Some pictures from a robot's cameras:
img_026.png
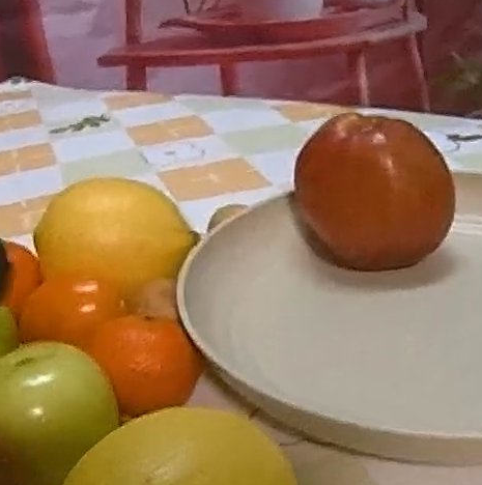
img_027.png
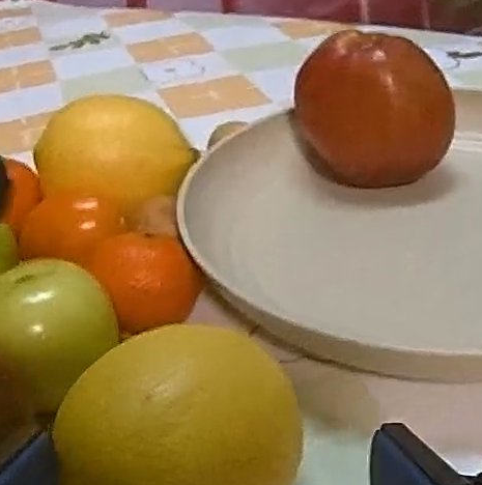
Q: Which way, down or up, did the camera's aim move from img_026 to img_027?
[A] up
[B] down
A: [B] down
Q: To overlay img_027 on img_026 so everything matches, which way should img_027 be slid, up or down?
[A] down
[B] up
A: [A] down
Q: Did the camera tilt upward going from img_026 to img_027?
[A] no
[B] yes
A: [A] no
